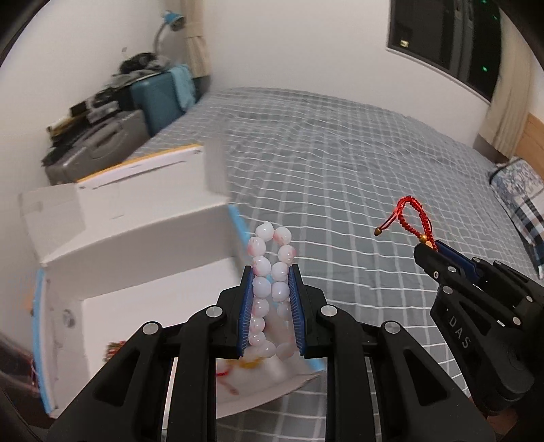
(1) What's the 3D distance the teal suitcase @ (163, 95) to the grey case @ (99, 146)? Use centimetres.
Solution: 40.0 centimetres
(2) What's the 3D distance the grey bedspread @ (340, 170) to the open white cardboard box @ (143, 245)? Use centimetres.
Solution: 54.5 centimetres
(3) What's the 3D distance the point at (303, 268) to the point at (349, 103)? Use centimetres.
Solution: 96.1 centimetres
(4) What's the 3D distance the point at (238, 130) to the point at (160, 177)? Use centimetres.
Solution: 42.2 centimetres
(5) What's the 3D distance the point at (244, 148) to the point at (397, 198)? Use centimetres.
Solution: 49.2 centimetres
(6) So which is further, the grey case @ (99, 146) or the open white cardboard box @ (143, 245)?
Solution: The grey case
